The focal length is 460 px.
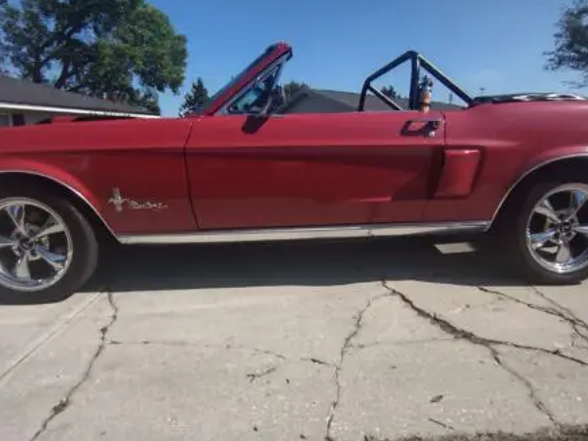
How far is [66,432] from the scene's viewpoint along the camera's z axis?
67.5 inches

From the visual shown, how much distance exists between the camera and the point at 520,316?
105 inches

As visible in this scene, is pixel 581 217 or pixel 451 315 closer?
pixel 451 315

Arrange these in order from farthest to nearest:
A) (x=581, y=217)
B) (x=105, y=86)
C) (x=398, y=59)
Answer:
(x=105, y=86) > (x=398, y=59) > (x=581, y=217)

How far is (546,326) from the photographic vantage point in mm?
2524

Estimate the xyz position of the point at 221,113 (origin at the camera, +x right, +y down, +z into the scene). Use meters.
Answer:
(-0.47, -0.69, 2.98)

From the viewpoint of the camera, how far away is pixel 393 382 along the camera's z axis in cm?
200

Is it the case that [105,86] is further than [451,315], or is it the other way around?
[105,86]

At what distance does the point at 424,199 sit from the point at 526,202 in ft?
2.21

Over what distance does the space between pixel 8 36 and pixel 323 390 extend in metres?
41.3

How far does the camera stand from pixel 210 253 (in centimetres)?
398

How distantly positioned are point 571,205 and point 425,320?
1400 millimetres

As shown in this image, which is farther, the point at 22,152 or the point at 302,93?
the point at 302,93

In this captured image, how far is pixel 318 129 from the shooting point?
292cm

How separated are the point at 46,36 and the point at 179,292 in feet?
127

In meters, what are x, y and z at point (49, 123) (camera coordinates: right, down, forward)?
(-1.64, -0.65, 3.08)

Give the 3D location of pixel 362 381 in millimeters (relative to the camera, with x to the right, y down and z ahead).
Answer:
(300, 705, 2014)

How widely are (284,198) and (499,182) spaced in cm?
140

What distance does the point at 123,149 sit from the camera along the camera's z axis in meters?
2.82

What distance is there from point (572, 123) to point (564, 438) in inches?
83.8

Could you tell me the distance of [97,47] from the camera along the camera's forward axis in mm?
34833

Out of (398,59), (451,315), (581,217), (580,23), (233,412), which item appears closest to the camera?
(233,412)

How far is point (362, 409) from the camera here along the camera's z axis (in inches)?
71.4
